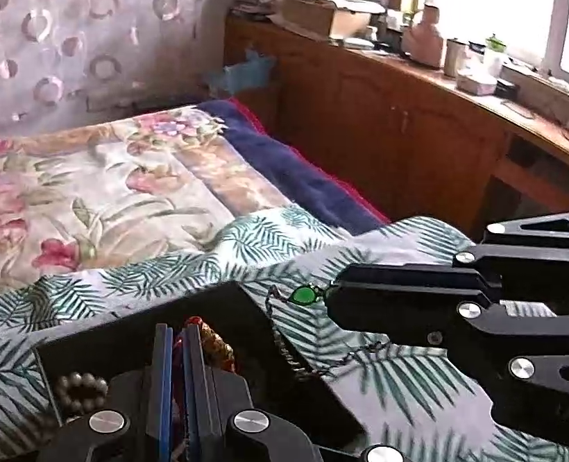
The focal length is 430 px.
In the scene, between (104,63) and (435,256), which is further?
(104,63)

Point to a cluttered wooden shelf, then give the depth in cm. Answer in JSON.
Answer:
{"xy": [421, 57], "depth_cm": 154.9}

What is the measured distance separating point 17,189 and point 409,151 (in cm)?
125.5

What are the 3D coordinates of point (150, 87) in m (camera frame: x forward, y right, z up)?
(1.941, -0.631, 0.714)

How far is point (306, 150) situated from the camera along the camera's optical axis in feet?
6.156

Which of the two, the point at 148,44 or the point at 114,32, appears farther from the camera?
the point at 148,44

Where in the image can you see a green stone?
(303, 294)

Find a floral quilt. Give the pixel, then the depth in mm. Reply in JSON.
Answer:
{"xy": [39, 211], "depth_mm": 823}

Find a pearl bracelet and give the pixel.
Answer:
[80, 387]

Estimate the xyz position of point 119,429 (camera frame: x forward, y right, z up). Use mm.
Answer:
(71, -30, -38)

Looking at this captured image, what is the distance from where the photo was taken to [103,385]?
0.717ft

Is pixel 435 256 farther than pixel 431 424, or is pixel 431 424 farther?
pixel 435 256

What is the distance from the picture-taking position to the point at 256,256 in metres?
0.781

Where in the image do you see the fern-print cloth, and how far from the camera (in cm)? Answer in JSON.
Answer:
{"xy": [454, 425], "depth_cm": 26.2}

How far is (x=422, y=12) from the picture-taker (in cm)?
146.3

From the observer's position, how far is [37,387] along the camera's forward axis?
0.225 metres

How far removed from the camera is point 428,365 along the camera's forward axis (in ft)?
0.995

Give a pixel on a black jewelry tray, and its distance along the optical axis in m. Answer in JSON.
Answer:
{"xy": [107, 334], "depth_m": 0.215}

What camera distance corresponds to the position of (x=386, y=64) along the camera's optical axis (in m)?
1.427

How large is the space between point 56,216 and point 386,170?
1172 millimetres

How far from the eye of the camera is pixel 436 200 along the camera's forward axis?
1441mm

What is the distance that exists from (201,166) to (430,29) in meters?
1.070

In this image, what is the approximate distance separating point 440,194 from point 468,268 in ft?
4.496
